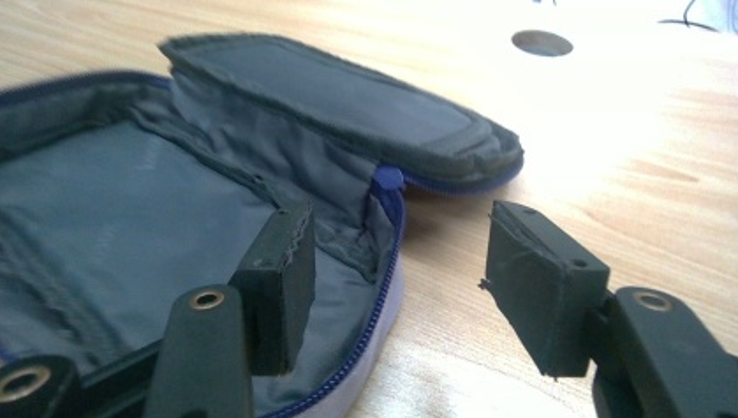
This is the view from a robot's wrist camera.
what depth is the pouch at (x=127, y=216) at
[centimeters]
It's roughly 18.2 centimeters from the lens.
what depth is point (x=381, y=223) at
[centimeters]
It's roughly 15.8 centimeters from the lens.
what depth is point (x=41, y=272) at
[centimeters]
It's roughly 16.0 centimeters from the lens.
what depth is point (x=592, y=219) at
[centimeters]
It's roughly 19.5 centimeters from the lens.
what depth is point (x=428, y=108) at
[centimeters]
It's roughly 20.6 centimeters from the lens.
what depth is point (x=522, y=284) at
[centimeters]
It's roughly 8.1 centimeters from the lens.
